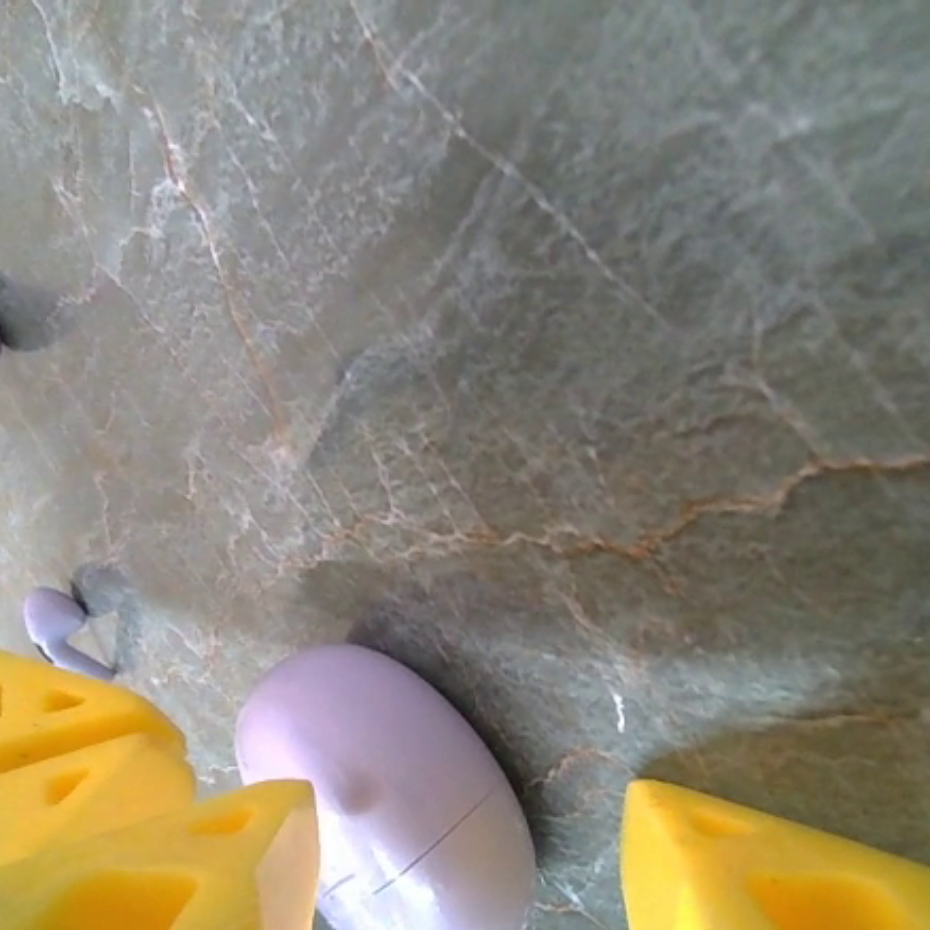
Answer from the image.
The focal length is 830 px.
gap fingertips the lilac case @ (x=395, y=818)	0.009 metres
